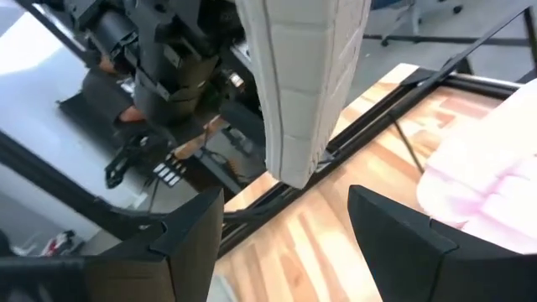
EE-frame vertical error the shelved grey slide near (x=304, y=33) (cm; use signs: + is up): 6.0
jaw tip to the pink slide near (x=476, y=193) distance (cm): 30.4
